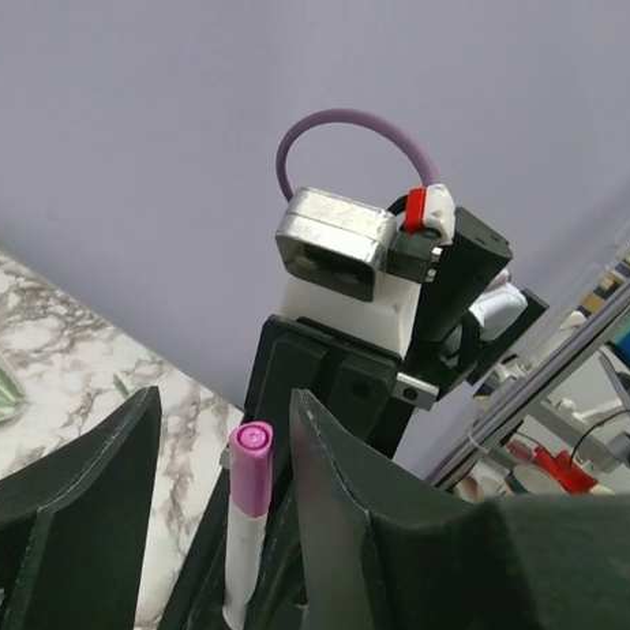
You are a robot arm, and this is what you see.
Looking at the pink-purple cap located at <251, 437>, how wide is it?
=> 1.2 cm.
